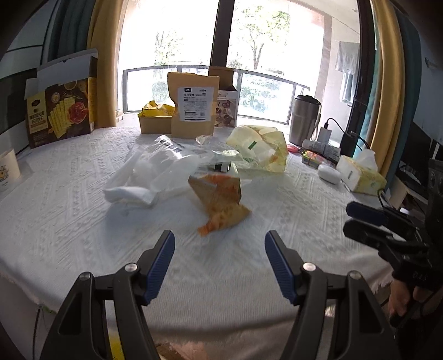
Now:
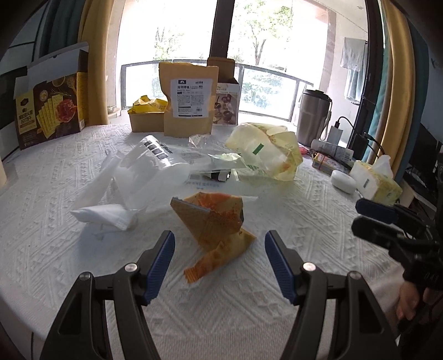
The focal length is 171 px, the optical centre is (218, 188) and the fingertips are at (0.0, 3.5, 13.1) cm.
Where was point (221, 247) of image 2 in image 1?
[225, 211]
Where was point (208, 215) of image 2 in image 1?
[215, 189]
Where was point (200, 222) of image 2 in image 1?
[209, 194]
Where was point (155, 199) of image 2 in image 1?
[172, 182]
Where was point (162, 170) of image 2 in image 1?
[178, 160]
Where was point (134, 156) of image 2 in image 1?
[152, 151]
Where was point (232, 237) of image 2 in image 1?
[233, 206]
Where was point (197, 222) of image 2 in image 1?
[207, 195]
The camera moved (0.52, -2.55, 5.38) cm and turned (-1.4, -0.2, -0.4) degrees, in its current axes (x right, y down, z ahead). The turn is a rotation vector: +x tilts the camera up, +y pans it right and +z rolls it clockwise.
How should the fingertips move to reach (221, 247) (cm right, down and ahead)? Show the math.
Same point in image 1: (225, 211)
Lens distortion: small
Corrected for the turn = (225, 211) rotated by (1.4, 0.2, 0.4) degrees = (225, 207)
Shift in y = 207 − 247 = -40 px
Pixels from centre = 207 − 188 = 19 px
Depth = (focal length × move down − pixels from centre × move ahead) / shift = (171 × (-2.55) − 19 × 5.38) / (-40) = (-436.05 − 102.22) / (-40) = -538.27 / (-40) = 13.5 cm
Right of the camera ≈ 0.2 cm
Down from the camera ≈ 4.8 cm
From the fingertips = (right, down, depth) − fingertips = (0.2, 4.8, 13.5) − (0.0, 3.5, 13.1) = (0.2, 1.3, 0.4) cm
Between the fingers? maybe
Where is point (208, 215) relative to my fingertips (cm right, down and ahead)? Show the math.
Same point in image 1: (215, 189)
Lens distortion: small
Corrected for the turn = (215, 189) rotated by (1.4, 0.2, 0.4) degrees = (216, 185)
Shift in y = 185 − 215 = -30 px
Pixels from centre = 185 − 188 = -3 px
Depth = (focal length × move down − pixels from centre × move ahead) / shift = (171 × (-2.55) − (-3) × 5.38) / (-30) = (-436.05 − (-16.14)) / (-30) = -419.91 / (-30) = 14.0 cm
Right of the camera = (x − centre x) × depth / focal length = (208 − 218) × 14.0 / 171 = -0.8 cm
Down from the camera = (y − centre y) × depth / focal length = (215 − 188) × 14.0 / 171 = 2.2 cm
From the fingertips = (right, down, depth) − fingertips = (-0.8, 2.2, 14.0) − (0.0, 3.5, 13.1) = (-0.8, -1.3, 0.9) cm
Between the fingers? maybe
